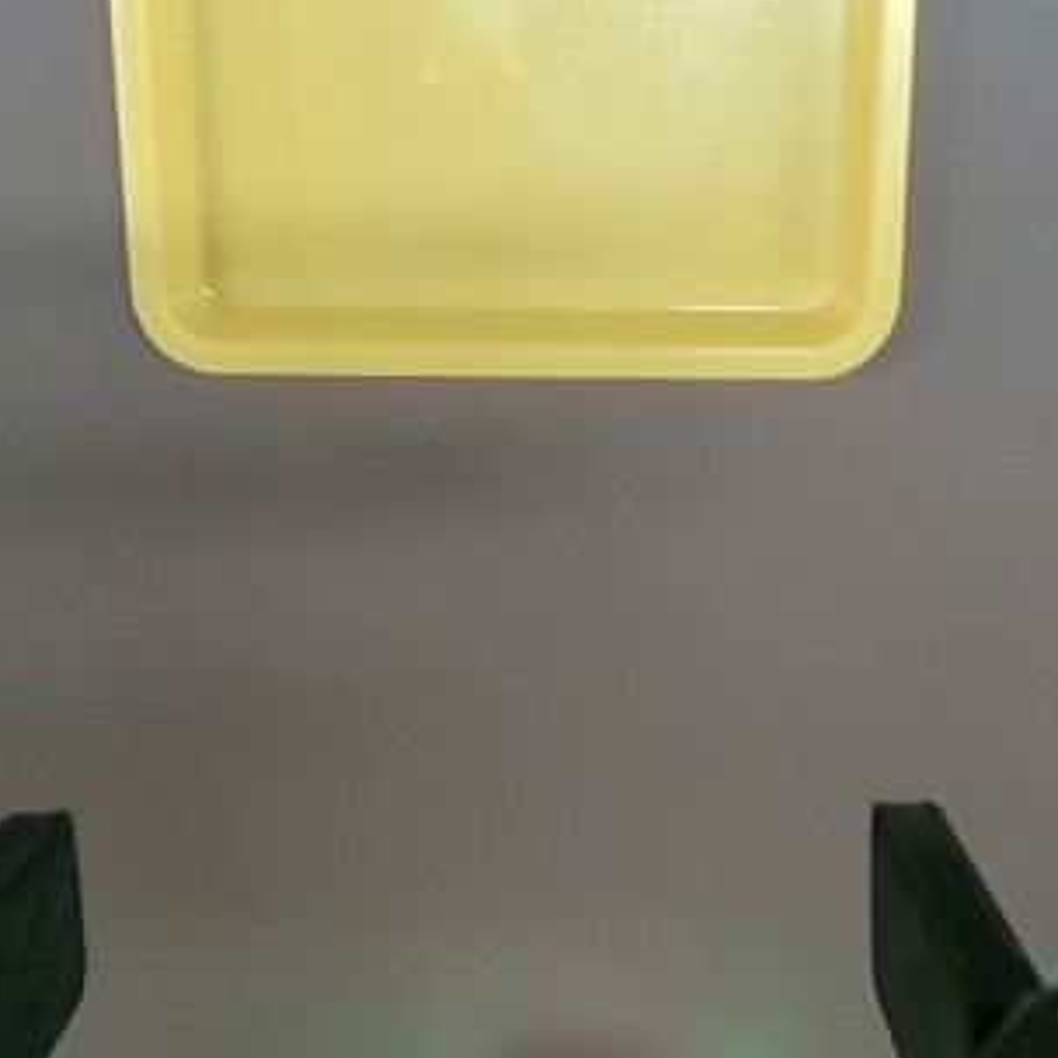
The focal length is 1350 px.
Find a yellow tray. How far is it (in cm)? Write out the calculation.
Location: (513, 29)
Edges: (116, 52), (910, 52)
Span in pixels = 910 - 116 = 794 px
True span ≈ 33.1 cm
Distance from the camera = focal length · true span / span in pixels = 1350 · 33.1 / 794 = 56.3 cm
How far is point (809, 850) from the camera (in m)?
0.657
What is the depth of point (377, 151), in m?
0.597
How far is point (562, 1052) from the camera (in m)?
0.690
